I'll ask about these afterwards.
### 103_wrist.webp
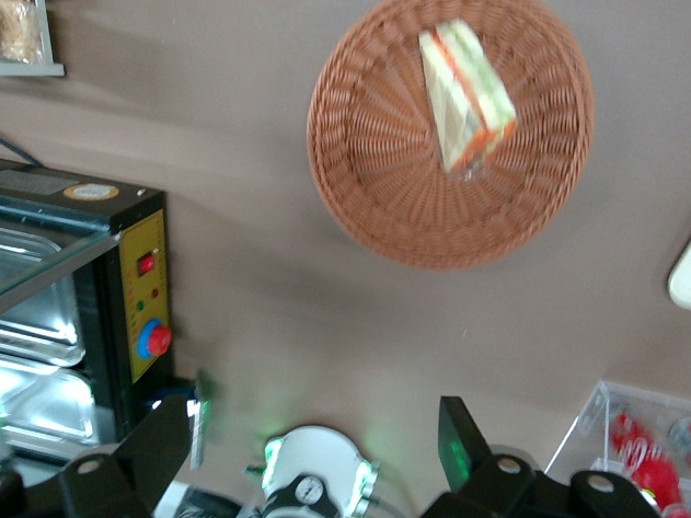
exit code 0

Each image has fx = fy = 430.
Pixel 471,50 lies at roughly 411 millimeters from the camera.
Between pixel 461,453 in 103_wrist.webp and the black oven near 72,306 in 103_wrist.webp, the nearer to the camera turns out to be pixel 461,453 in 103_wrist.webp.
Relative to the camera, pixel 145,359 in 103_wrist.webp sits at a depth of 602 millimeters.
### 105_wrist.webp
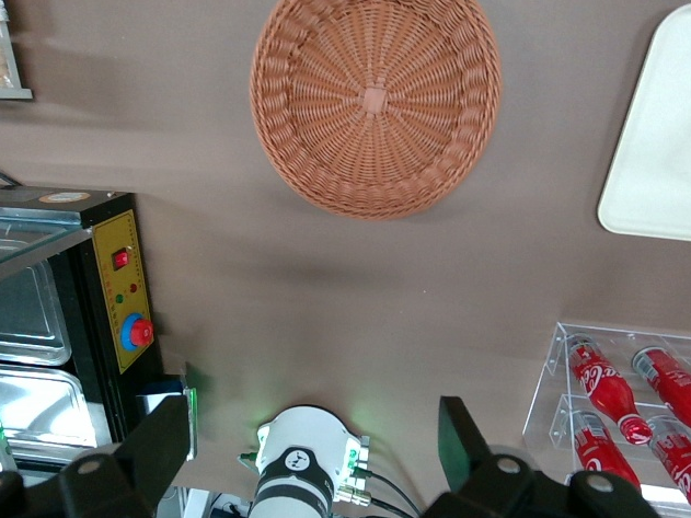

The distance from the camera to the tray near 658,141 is 528 millimeters.
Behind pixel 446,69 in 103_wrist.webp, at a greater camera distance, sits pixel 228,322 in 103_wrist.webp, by 247 millimeters.
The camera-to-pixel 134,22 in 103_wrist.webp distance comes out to 503 millimeters.
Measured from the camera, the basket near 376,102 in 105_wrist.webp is 539 millimeters away.
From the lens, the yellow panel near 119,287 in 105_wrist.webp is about 609 millimeters away.
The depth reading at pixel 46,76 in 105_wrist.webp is 592 millimeters.
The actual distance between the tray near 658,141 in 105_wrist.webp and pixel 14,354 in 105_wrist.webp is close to 947 millimeters.
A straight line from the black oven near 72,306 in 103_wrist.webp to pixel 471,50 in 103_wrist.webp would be 550 millimeters long.
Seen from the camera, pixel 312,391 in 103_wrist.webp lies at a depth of 685 millimeters.
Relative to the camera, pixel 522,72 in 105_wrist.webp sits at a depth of 520 millimeters.
